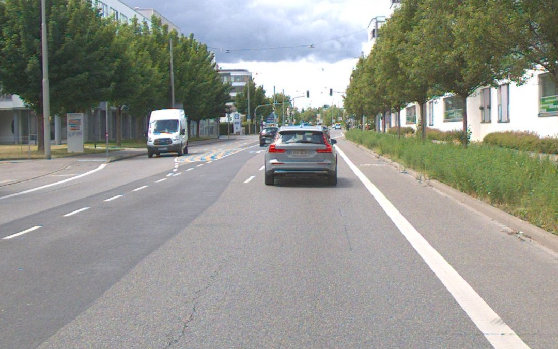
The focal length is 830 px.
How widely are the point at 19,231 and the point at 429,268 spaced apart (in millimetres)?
7187

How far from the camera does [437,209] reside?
15.5 m

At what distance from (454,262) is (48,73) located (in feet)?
124

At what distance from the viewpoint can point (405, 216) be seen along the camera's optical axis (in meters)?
14.2

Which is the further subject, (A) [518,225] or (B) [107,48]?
(B) [107,48]

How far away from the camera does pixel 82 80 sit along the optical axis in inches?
1853

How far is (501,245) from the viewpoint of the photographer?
10747mm

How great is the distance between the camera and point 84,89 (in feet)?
161

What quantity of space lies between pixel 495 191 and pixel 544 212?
2512 mm

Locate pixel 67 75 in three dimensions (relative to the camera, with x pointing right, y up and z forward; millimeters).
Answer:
(-11975, 5390, 48139)

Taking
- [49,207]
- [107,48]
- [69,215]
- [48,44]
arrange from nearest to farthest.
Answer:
[69,215], [49,207], [48,44], [107,48]

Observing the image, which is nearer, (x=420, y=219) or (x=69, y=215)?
(x=420, y=219)

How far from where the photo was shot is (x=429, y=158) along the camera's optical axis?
24.3m

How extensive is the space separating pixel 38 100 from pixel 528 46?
39554 millimetres

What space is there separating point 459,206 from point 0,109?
72.5 metres

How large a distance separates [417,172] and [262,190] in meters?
6.76

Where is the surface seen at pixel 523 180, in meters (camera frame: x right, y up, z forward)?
(4.38, -0.11, 14.77)

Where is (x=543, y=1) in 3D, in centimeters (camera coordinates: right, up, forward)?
(528, 327, 1622)

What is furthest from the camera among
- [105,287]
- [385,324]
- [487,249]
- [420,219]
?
[420,219]

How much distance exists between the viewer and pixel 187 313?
6.92 meters

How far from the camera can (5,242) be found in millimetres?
11872

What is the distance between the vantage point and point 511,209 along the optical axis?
45.7 ft

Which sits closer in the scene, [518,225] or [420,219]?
[518,225]
